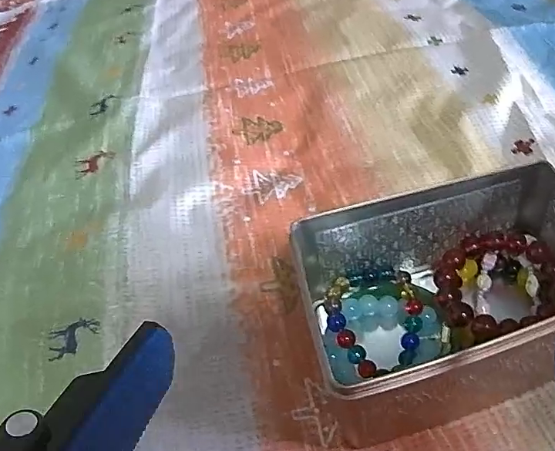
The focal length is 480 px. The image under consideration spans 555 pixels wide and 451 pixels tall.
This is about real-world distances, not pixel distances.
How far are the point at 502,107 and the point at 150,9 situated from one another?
0.470 metres

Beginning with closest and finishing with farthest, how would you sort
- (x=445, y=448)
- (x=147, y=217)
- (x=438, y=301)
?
(x=445, y=448)
(x=438, y=301)
(x=147, y=217)

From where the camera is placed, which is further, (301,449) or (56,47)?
(56,47)

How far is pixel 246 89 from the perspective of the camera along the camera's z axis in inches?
16.61

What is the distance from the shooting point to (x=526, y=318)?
0.222 m

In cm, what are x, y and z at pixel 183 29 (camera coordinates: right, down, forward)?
(-12.0, -22.9, 52.5)

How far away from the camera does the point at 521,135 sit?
1.082ft

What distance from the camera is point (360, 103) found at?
0.383 metres

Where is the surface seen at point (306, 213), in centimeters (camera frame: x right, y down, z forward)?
(1.9, -0.8, 31.1)

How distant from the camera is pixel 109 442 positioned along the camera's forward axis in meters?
0.083

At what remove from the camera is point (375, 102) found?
382 mm

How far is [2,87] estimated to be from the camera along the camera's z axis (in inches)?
20.07

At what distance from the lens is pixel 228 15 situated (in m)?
0.533

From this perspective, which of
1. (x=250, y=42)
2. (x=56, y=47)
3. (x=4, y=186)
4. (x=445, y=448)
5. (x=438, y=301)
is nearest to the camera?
(x=445, y=448)

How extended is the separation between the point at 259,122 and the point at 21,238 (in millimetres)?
215

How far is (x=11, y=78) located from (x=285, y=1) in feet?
1.198

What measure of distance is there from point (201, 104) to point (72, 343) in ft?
0.786

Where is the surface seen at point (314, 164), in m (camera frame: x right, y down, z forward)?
(0.027, -0.044, 0.344)

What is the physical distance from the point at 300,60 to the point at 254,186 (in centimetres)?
17.2

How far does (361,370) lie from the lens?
221 millimetres

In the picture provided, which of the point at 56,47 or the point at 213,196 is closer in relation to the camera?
the point at 213,196

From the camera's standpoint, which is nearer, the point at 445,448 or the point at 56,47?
the point at 445,448

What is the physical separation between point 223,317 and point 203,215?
0.270ft
